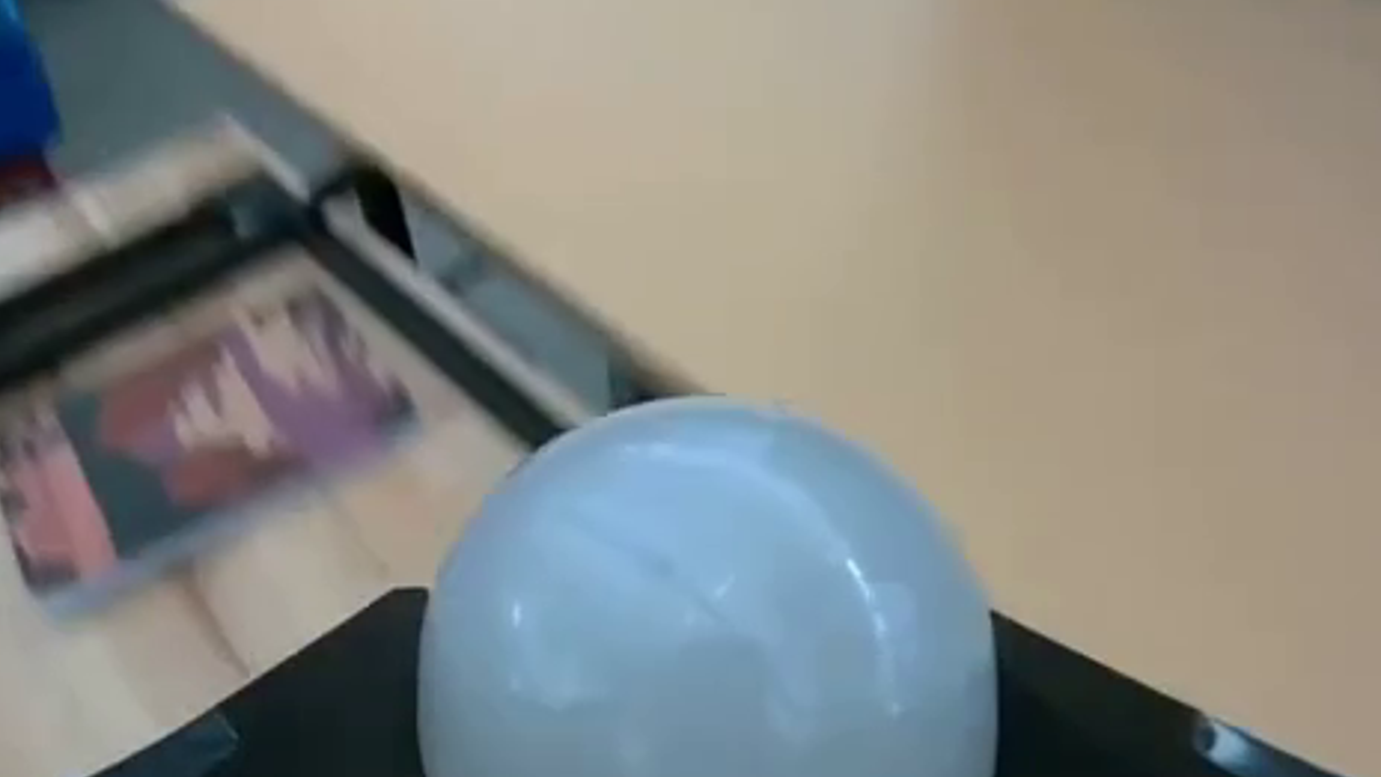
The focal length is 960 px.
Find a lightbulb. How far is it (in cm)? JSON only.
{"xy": [709, 683], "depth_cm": 7.6}
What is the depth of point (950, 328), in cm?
52.5
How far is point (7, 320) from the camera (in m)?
0.597
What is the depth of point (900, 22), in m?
0.744
